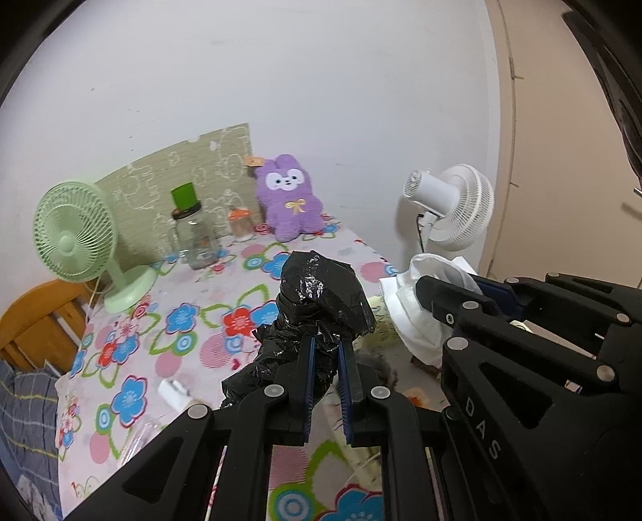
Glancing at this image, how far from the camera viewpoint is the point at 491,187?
56.0cm

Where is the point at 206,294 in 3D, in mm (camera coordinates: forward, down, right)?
(433, 27, -222)

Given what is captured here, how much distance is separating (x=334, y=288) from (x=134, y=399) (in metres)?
0.36

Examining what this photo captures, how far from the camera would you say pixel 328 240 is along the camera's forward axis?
0.54 m

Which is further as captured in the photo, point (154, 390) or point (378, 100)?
point (378, 100)

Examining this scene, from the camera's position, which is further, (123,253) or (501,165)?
(501,165)

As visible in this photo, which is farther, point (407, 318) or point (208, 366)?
point (208, 366)

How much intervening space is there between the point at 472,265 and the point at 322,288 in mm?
1335

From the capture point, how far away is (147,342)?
0.34 metres

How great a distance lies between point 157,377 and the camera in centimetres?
28.7

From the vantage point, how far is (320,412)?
24.3 cm

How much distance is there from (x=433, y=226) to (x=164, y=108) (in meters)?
0.82

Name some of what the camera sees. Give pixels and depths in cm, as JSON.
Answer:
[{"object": "floral-cloth table", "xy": [192, 320], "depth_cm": 37.8}, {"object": "white foam sheet", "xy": [421, 313], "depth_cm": 13.7}, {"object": "crumpled black plastic bag", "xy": [321, 289], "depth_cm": 11.7}]

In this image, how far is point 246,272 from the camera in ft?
1.55

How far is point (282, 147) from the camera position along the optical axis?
0.57m

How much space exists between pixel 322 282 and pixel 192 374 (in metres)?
0.28

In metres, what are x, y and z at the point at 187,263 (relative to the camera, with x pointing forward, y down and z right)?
(0.539, -0.040, -0.334)

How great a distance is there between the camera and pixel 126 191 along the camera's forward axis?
445mm
